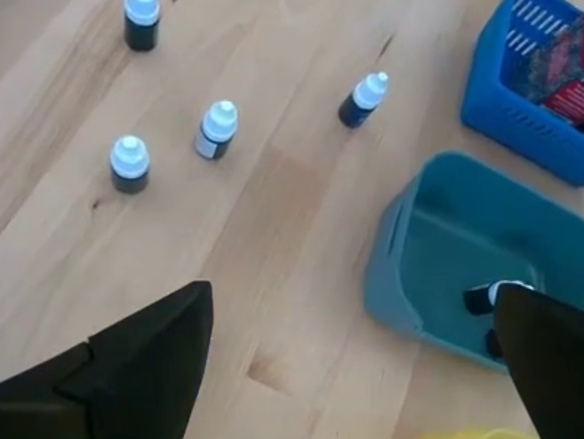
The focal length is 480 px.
**Question:** Tell me how far into the scene the blue basket near 527,114 sits, measured from the camera. [metres]
**Answer:** 0.311

**Question:** Tell me how far into the scene the spot at 299,111 sits, measured from the camera. [metres]
**Answer:** 0.315

**Question:** Tell me how far into the scene the spot at 545,136 sits, measured from the camera. [metres]
**Answer:** 0.327

**Question:** Tell me how far into the scene the spot at 334,114 sits, measured from the camera. [metres]
**Answer:** 0.323

**Question:** Tell me how far into the scene the spot at 137,417 sits, measured from the camera. [metres]
**Answer:** 0.073

**Question:** Tell me how far into the scene the spot at 241,106 sits, measured from the camera. [metres]
**Answer:** 0.302

